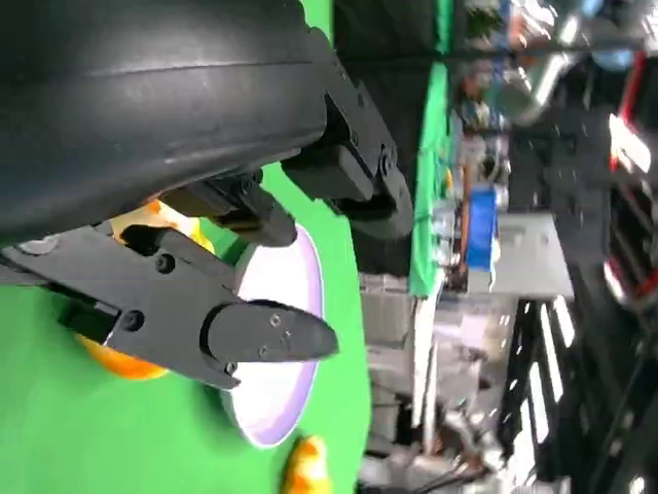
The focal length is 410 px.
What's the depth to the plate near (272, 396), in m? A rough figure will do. about 0.4 meters
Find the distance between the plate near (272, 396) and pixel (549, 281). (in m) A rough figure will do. about 1.4 meters
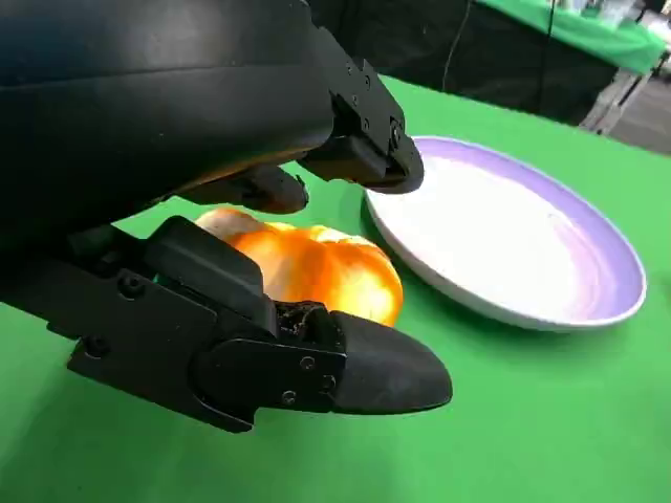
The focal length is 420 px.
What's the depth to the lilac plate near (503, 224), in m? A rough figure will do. about 0.3 meters
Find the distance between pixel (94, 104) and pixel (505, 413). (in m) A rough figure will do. about 0.2 meters
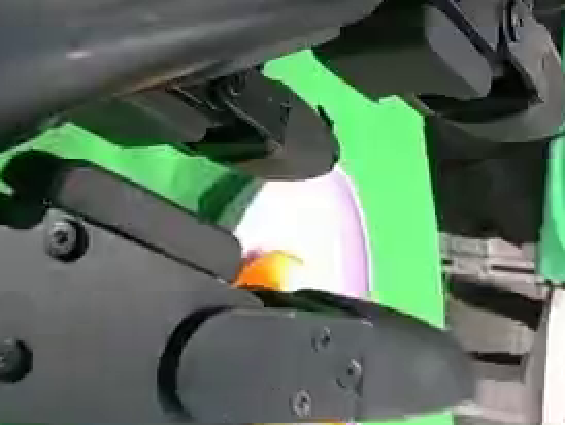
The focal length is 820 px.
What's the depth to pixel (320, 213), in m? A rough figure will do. about 0.4 meters
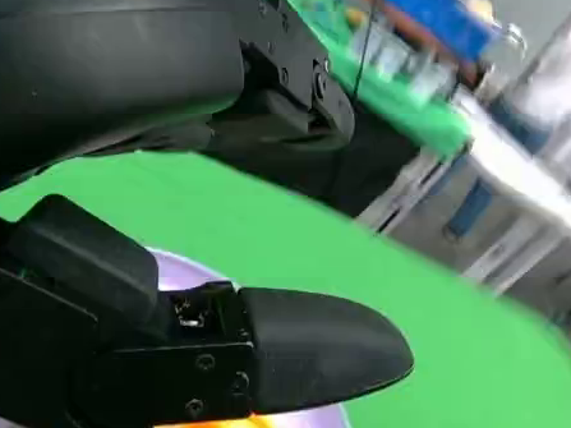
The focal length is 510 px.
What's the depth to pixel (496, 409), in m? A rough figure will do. about 0.4 meters
